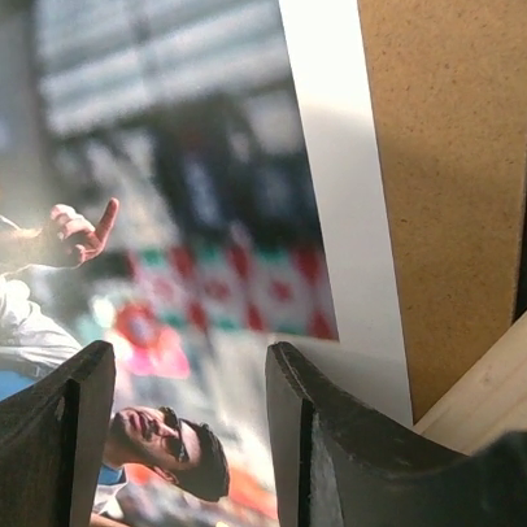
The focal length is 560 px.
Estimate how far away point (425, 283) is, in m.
0.120
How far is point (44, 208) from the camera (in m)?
0.169
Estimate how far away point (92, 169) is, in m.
0.157
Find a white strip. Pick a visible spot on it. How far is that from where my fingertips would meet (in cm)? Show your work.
Where the fingertips would meet: pixel (186, 352), depth ≈ 14.9 cm
White strip: pixel (362, 281), depth ≈ 12.9 cm
Forward = object depth - fingertip depth = 12.9 - 14.9 = -2.0 cm
Right of the fingertips ≈ 4.1 cm
Down from the fingertips ≈ -1.9 cm
Total distance = √(forward² + right² + down²) = √((-2.0)² + 4.1² + (-1.9)²) = 4.9 cm
